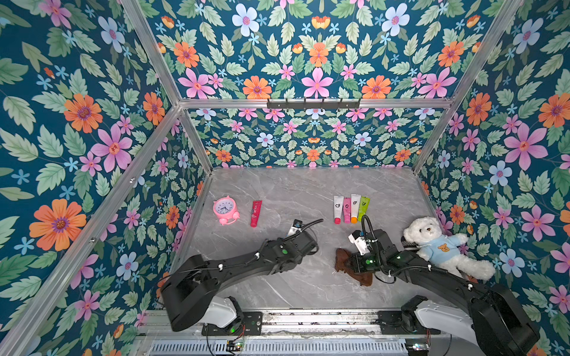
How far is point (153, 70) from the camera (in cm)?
81.8
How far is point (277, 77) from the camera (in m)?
0.869
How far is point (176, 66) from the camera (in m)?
0.841
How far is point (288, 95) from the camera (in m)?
0.936
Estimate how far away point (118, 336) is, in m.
0.664
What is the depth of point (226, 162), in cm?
122.7
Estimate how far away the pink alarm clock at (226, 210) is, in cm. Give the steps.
Real span ≈ 10.7 cm
Edge pixels: (215, 215), (236, 204)
Span in pixels = √((236 - 215)² + (215 - 204)²) = 24 px
Focal length ≈ 220 px
Depth = focal length × real span / span in pixels = 220 × 10.7 / 24 = 98.1 cm
